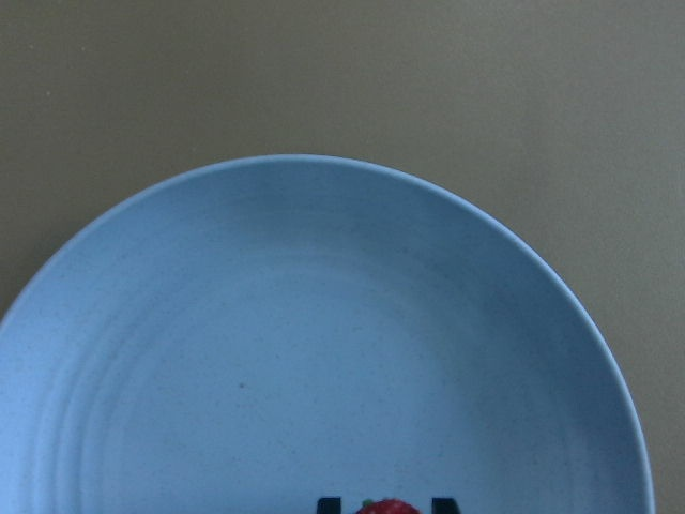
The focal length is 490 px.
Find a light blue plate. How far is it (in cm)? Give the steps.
Location: (276, 332)
Opposite edges: (326, 156), (326, 494)
Apparent span = 494 - 156 = 338 px
Real span ≈ 12.0 cm
Depth = focal length * real span / apparent span = 490 * 12.0 / 338 = 17.4 cm
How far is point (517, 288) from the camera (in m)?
0.170
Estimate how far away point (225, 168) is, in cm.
17.0
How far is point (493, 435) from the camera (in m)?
0.176
